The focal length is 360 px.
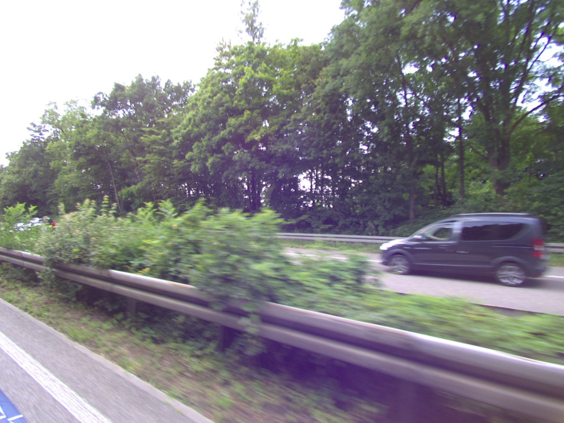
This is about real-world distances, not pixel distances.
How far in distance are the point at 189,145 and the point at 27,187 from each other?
4205 centimetres

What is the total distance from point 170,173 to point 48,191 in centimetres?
3683

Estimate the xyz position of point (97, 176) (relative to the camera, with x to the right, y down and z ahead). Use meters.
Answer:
(-23.15, -4.22, 43.81)

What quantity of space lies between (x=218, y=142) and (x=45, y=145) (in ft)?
161

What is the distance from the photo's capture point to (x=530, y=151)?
22.9m

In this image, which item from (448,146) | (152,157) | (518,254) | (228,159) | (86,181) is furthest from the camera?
(86,181)

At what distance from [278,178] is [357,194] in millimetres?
5679

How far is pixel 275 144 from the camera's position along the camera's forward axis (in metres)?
24.1

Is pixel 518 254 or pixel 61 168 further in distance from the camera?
pixel 61 168

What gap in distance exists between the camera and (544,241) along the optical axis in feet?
28.7

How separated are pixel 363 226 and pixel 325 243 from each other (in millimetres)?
17850

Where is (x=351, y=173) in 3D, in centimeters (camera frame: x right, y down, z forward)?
(430, -233, 2231)

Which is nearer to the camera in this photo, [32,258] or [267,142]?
[32,258]

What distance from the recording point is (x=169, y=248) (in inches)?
228

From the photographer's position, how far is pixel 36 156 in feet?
183

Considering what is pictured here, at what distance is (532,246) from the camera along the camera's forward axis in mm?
8852

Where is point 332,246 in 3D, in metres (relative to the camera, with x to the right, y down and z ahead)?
(0.55, 0.37, 3.86)

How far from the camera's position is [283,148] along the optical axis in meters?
20.9

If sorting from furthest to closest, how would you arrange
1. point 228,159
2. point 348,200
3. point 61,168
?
point 61,168
point 228,159
point 348,200

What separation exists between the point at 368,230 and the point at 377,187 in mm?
2881

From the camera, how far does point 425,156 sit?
18.8 meters

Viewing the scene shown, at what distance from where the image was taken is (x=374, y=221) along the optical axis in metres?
20.8

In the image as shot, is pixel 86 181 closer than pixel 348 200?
No
